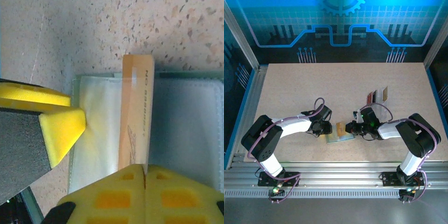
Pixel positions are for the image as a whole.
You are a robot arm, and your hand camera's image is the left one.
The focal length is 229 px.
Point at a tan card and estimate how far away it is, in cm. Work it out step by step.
Pixel: (136, 119)
Opposite edges: (134, 163), (139, 55)
Size in the image = sqrt((139 - 134)^2 + (163 - 55)^2) = 108 px
Actual size ≈ 4.3 cm
Depth = focal length * actual size / size in the image = 229 * 4.3 / 108 = 9.1 cm
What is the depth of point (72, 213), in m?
0.059
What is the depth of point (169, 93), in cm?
9.4
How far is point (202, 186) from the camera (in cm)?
7.1
